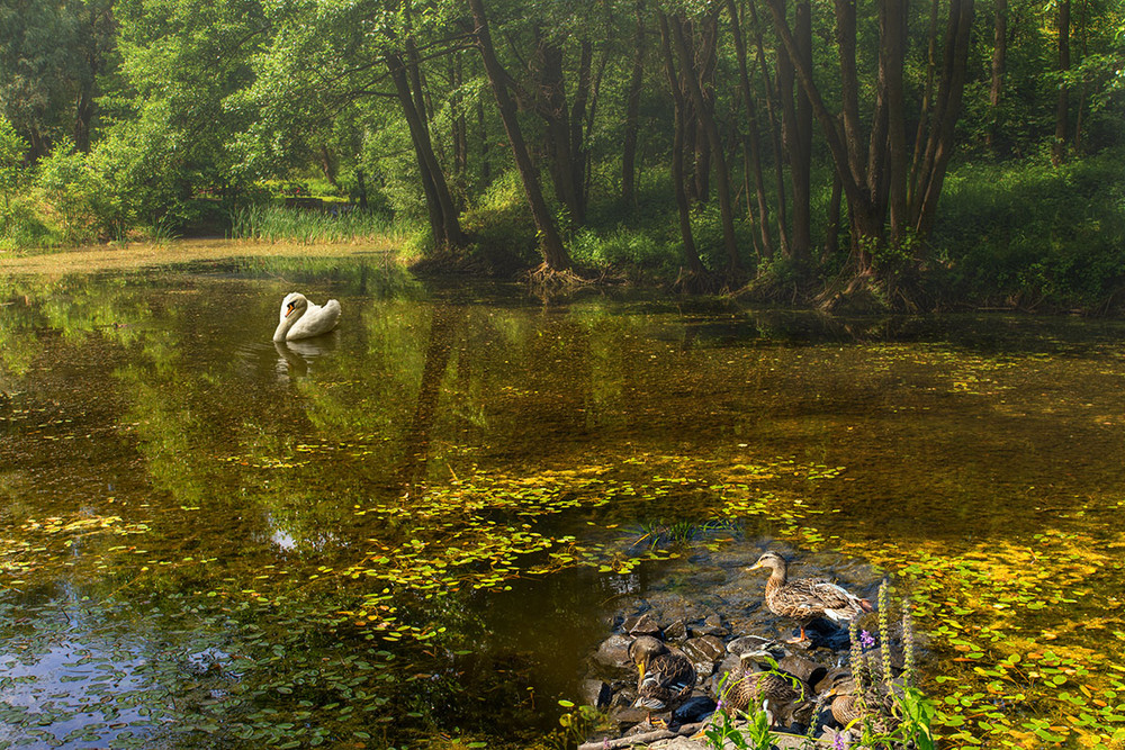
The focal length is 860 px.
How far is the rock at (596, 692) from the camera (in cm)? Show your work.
Opposite edges: (579, 693), (612, 693)
Actual size ~ 15.1 cm
Apparent size = 612 - 579 = 33 px
Depth = focal length * actual size / apparent size = 860 * 15.1 / 33 = 393.5 cm
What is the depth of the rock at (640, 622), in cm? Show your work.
Opposite edges: (622, 625), (661, 625)
Actual size ~ 20.4 cm
Apparent size = 661 - 622 = 39 px
Depth = focal length * actual size / apparent size = 860 * 20.4 / 39 = 449.8 cm
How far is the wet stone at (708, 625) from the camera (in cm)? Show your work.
Opposite edges: (690, 630), (729, 631)
Actual size ~ 20.4 cm
Apparent size = sqrt((729 - 690)**2 + (631 - 630)**2) = 39 px
Depth = focal length * actual size / apparent size = 860 * 20.4 / 39 = 449.8 cm
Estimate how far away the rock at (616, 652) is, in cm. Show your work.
Opposite edges: (594, 657), (629, 657)
Actual size ~ 17.3 cm
Apparent size = 629 - 594 = 35 px
Depth = focal length * actual size / apparent size = 860 * 17.3 / 35 = 425.1 cm
